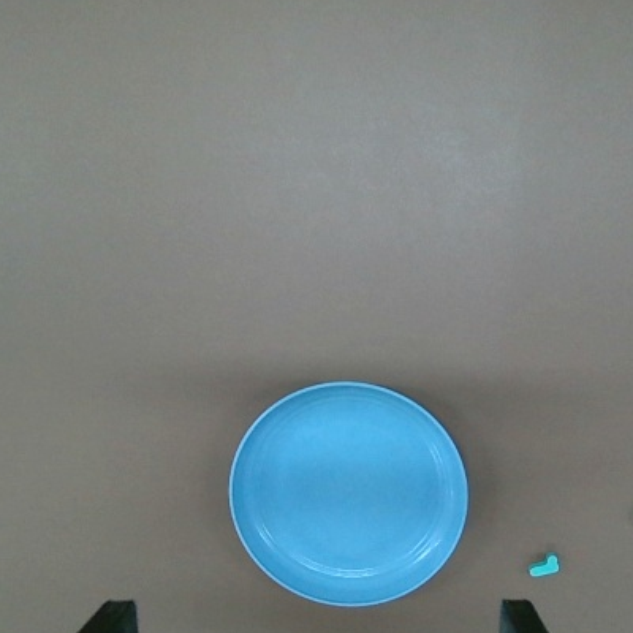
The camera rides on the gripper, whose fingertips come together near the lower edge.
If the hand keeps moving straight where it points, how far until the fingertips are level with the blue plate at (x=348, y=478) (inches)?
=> 14.0
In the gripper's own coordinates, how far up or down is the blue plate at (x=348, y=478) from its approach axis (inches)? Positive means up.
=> -2.0
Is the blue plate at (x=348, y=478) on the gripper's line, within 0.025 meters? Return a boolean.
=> false
